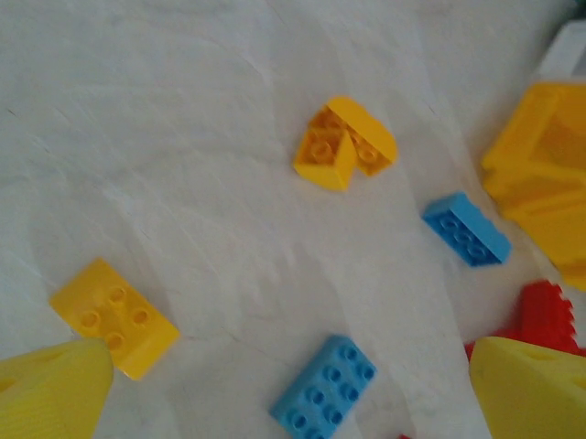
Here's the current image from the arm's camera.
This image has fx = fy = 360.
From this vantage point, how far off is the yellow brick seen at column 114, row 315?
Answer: Approx. 0.177 m.
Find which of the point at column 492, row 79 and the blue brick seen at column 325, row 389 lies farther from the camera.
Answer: The point at column 492, row 79.
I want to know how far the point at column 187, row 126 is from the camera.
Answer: Approx. 0.234 m.
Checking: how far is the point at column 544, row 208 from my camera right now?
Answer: Approx. 0.285 m.
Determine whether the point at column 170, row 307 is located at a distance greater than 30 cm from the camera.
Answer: Nope.
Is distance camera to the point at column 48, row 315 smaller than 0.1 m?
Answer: Nope.
